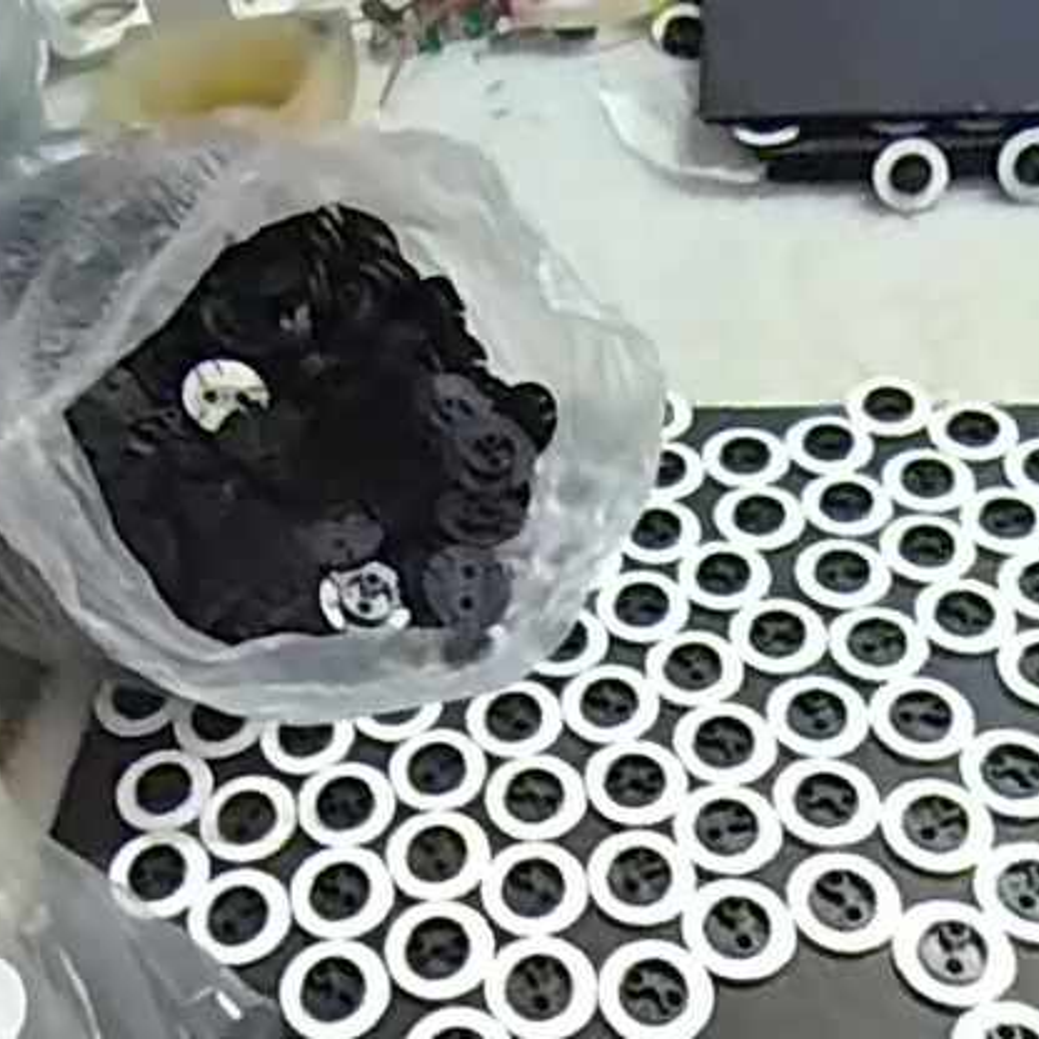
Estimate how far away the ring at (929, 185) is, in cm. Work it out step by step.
Endpoints: (871, 175), (950, 175)
Physical span ≈ 3.3 cm
Span in pixels = 950 - 871 = 79 px
Focal length ≈ 1480 px
Depth = focal length · physical span / span in pixels = 1480 · 3.3 / 79 = 61.8 cm
